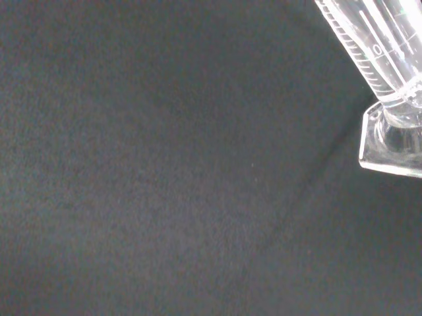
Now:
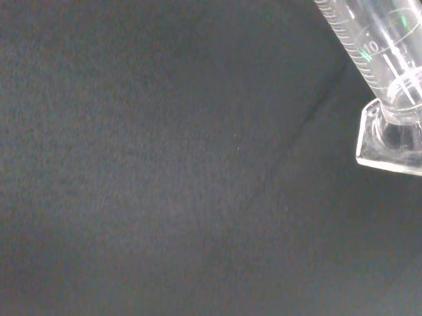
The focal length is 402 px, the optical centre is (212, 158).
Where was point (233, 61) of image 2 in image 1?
[252, 86]
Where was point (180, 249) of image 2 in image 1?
[190, 289]
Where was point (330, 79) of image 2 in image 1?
[357, 109]
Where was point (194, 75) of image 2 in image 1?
[210, 99]
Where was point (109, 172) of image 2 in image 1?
[117, 199]
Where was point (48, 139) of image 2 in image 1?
[56, 160]
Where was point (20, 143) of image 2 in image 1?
[28, 162]
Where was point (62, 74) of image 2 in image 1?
[75, 93]
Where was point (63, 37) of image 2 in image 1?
[78, 55]
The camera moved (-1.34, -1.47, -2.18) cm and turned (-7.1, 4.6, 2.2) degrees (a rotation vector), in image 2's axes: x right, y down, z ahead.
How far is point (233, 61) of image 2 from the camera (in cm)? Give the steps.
Match in image 1: (252, 86)
Lens distortion: small
With the camera's turn undone = (252, 86) rotated by (7.1, -4.6, -2.2) degrees = (216, 33)
Parallax in y = 33 − 61 = -28 px
Pixels from centre = 33 − 158 = -125 px
Depth = (focal length × move down − pixels from centre × move ahead) ÷ parallax = (402 × (-1.47) − (-125) × (-2.18)) ÷ (-28) = (-590.94 − 272.5) ÷ (-28) = -863.44 ÷ (-28) = 30.8 cm
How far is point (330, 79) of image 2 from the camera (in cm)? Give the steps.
Match in image 1: (357, 109)
Lens distortion: small
With the camera's turn undone = (357, 109) rotated by (7.1, -4.6, -2.2) degrees = (321, 54)
Parallax in y = 54 − 79 = -25 px
Pixels from centre = 54 − 158 = -104 px
Depth = (focal length × move down − pixels from centre × move ahead) ÷ parallax = (402 × (-1.47) − (-104) × (-2.18)) ÷ (-25) = (-590.94 − 226.72) ÷ (-25) = -817.66 ÷ (-25) = 32.7 cm
